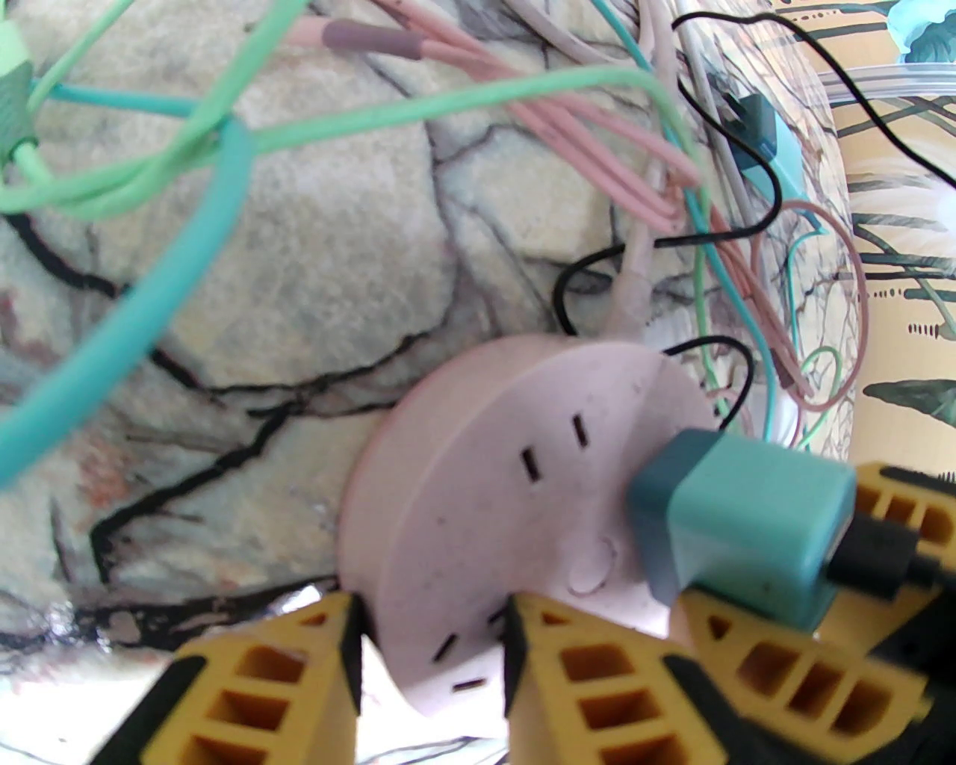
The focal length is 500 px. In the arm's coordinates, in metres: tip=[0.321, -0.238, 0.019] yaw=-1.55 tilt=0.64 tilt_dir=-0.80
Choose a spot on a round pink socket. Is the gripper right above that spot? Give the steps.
Round pink socket: at (479, 479)
Going straight down, the gripper lands at: (408, 598)
Offset right in the picture ≈ 0.008 m
Offset up in the picture ≈ 0.028 m
Picture right, in the arm's axes = (cos(yaw), sin(yaw)) = (cos(-1.55), sin(-1.55)) = (0.021, -1.000)
Picture up, in the arm's axes = (-sin(yaw), cos(yaw)) = (1.000, 0.021)
Move = offset right × picture right + offset up × picture up = 0.008 × (0.021, -1.000) + 0.028 × (1.000, 0.021) = (0.028, -0.007) m
New position = tip + move = (0.321, -0.238) + (0.028, -0.007) = (0.349, -0.245) m
Length of the move = √(0.028² + (-0.007)²) = 0.029 m
Lined up (within 0.02 m)? 0.029 ≥ 0.02, so no
